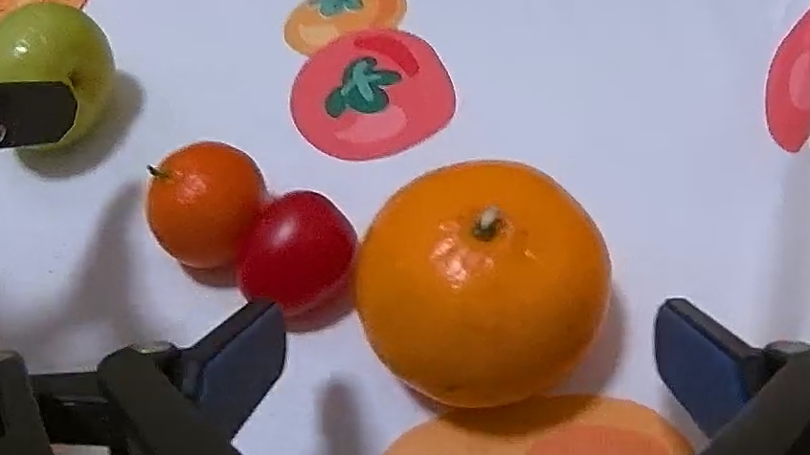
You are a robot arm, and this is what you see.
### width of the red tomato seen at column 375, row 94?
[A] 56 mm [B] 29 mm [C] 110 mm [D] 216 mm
A

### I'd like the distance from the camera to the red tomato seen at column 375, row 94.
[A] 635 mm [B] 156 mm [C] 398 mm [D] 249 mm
D

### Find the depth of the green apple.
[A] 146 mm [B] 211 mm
B

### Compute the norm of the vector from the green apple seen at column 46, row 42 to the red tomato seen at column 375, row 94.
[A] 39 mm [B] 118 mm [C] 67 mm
B

